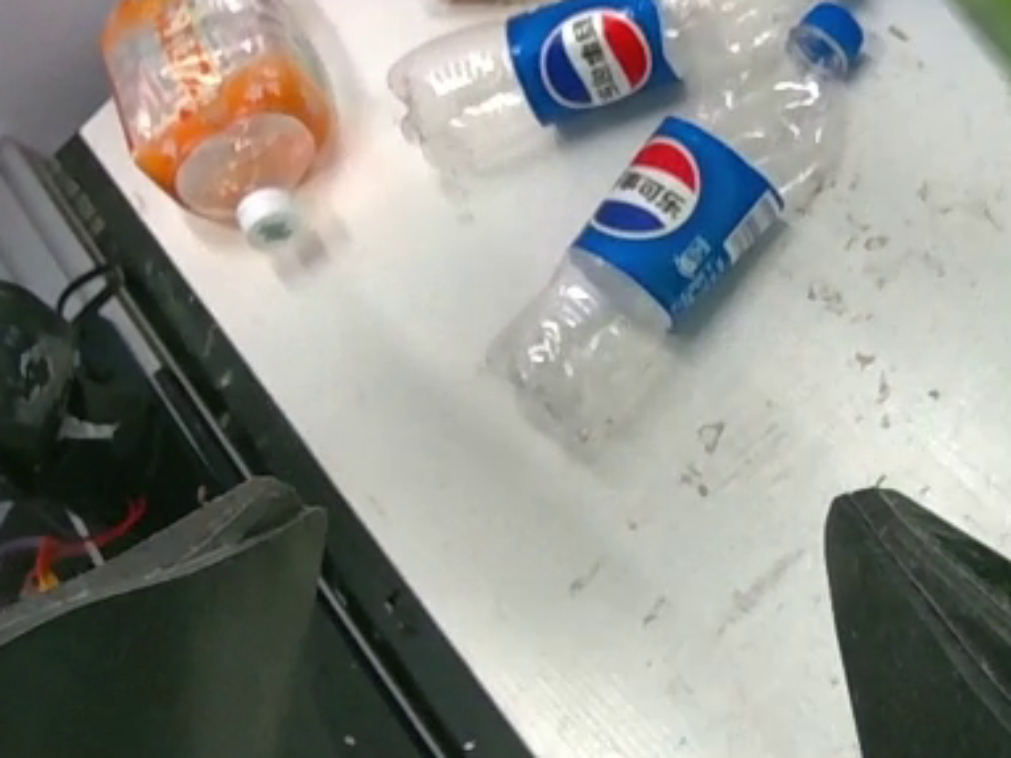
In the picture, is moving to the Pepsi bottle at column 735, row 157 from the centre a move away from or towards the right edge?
towards

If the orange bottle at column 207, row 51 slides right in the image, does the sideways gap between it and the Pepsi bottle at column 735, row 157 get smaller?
yes

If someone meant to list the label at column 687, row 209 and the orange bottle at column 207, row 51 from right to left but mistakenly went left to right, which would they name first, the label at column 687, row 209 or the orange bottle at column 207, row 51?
the orange bottle

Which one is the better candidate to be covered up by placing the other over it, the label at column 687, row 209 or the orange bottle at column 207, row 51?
the label

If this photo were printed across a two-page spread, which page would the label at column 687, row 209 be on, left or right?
right

